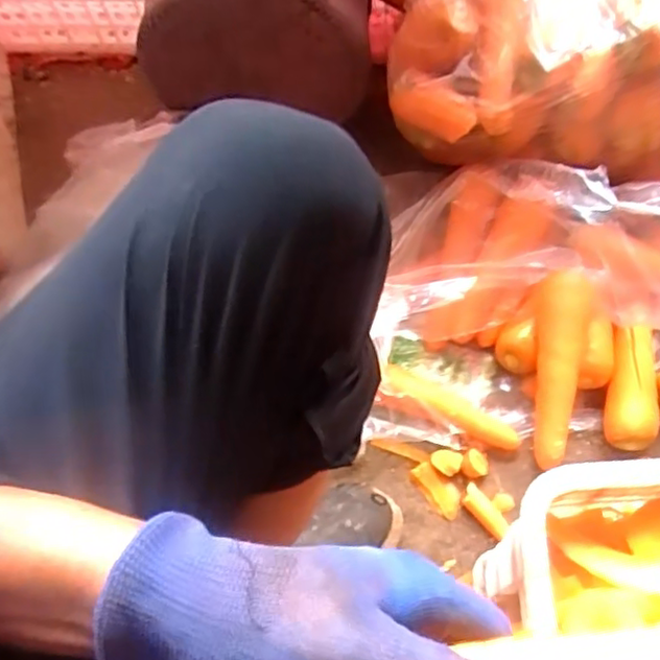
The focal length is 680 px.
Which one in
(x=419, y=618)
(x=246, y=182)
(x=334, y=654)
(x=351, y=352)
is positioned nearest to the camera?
(x=334, y=654)

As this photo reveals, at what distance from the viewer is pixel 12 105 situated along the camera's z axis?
891 mm

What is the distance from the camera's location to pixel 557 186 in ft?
2.159

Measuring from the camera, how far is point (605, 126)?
0.668 m

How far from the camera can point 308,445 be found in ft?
1.279

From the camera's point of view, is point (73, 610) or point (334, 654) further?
point (73, 610)

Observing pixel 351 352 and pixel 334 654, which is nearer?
pixel 334 654

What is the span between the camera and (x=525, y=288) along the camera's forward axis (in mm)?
673

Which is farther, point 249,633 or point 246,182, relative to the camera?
point 246,182

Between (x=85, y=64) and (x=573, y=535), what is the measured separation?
2.643 feet

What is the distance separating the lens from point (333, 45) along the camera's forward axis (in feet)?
2.383

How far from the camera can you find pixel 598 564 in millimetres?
394

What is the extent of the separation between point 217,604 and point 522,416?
529 millimetres

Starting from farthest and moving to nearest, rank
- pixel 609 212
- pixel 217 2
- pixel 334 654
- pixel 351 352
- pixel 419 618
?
pixel 217 2 → pixel 609 212 → pixel 351 352 → pixel 419 618 → pixel 334 654

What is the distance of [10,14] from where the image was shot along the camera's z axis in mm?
866

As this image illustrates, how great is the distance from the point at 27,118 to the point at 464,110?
56.0cm

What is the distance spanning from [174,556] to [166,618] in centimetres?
2.2

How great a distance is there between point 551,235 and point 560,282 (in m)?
0.066

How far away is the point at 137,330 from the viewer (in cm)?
35.3

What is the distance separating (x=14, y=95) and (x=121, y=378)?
69.4 centimetres

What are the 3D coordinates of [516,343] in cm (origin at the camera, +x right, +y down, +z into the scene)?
(19.2, 1.4, 68.4)

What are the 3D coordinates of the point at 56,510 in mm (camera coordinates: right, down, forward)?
(-107, 72, 283)

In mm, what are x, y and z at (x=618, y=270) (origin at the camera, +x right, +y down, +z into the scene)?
(298, -61, 680)
